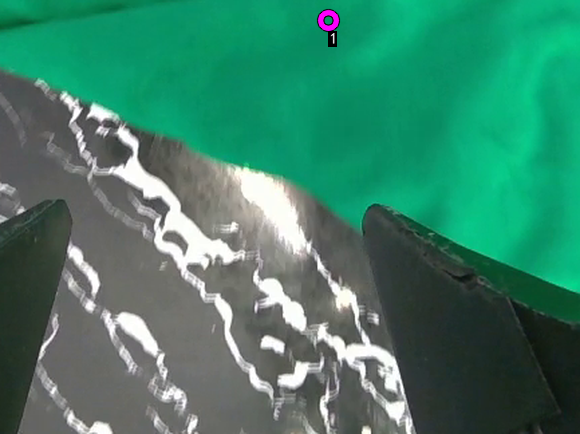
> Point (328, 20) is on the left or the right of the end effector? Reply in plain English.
Right, as far as I can tell.
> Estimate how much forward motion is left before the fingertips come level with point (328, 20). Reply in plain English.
5.3 centimeters in the pointing direction.
